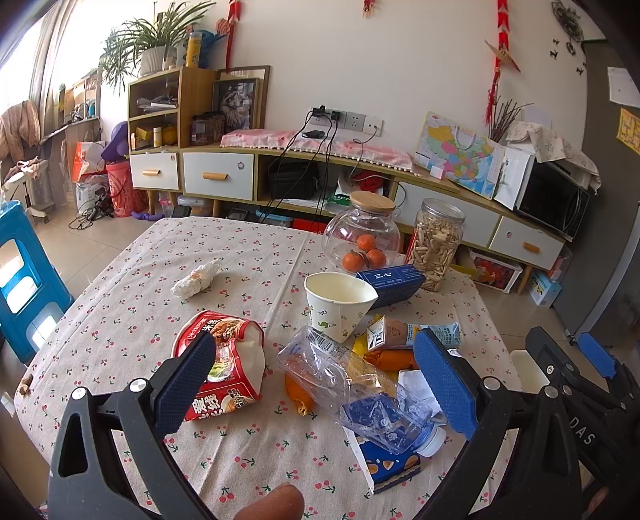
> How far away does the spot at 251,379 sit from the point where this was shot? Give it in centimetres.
About 21.3 cm from the camera.
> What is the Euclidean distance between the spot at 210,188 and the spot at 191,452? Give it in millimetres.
~1037 mm
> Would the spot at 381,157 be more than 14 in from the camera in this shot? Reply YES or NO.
YES.
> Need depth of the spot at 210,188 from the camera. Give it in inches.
The spot at 210,188 sits about 39.0 in away.
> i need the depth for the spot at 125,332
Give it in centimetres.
26.1 cm.
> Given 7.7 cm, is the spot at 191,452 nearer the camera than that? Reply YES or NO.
NO.
